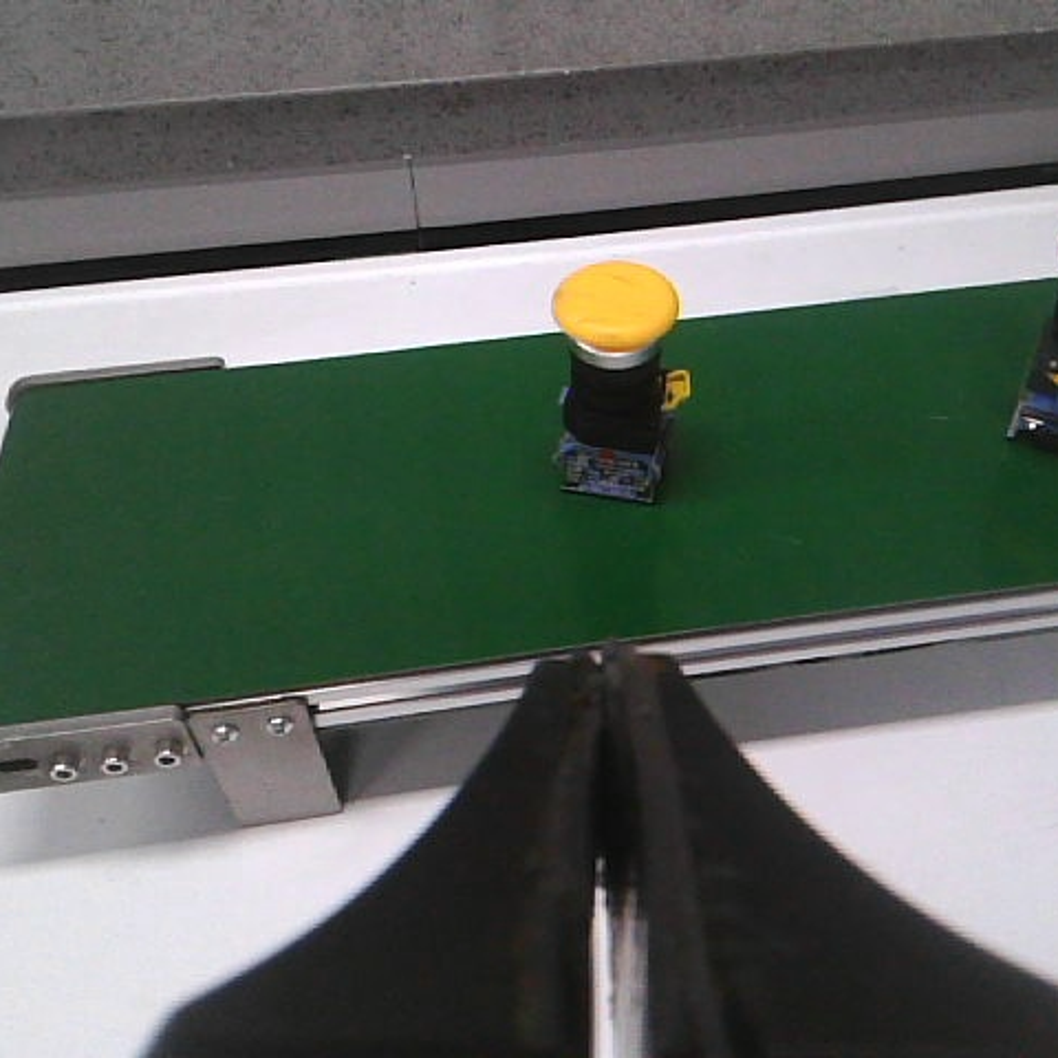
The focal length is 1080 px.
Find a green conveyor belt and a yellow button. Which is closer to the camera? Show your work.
Green conveyor belt: pixel (254, 530), depth ≈ 35.6 cm
Yellow button: pixel (618, 307), depth ≈ 31.5 cm
Comparison: 31.5 < 35.6
Closer to the camera: yellow button
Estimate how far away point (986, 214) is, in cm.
60.6
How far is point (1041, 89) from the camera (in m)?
0.559
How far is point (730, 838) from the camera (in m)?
0.078
